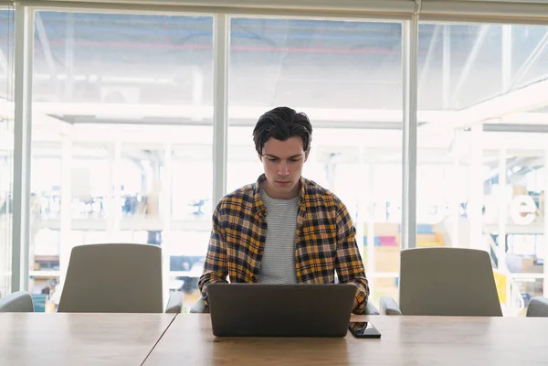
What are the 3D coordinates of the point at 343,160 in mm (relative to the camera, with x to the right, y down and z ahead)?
(496, -159, 3904)

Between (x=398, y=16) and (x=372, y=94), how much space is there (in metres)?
0.55

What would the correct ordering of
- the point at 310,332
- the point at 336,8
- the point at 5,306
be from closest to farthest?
the point at 310,332 → the point at 5,306 → the point at 336,8

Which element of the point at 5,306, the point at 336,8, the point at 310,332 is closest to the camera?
the point at 310,332

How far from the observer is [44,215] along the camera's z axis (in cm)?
375

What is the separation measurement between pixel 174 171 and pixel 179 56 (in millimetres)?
794

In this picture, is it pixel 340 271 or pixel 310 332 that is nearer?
pixel 310 332

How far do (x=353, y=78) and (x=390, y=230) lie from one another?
110 centimetres

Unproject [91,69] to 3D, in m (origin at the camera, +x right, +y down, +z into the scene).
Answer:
(-1.25, -0.77, 3.78)

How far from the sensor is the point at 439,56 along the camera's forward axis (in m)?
3.85

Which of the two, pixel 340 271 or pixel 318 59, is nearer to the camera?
pixel 340 271

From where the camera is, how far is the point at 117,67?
3.79 metres

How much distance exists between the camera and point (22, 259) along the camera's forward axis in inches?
143

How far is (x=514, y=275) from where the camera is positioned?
3922 mm

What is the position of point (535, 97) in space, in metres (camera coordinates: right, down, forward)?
(1.86, -0.61, 3.90)

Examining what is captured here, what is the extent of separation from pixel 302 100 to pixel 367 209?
0.90 meters

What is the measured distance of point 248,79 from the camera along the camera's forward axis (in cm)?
382

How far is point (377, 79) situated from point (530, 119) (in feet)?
3.68

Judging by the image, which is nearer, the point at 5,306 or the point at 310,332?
the point at 310,332

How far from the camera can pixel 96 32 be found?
375cm

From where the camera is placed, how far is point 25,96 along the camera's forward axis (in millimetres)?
3646

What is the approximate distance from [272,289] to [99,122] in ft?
8.97

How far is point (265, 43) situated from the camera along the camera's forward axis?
149 inches
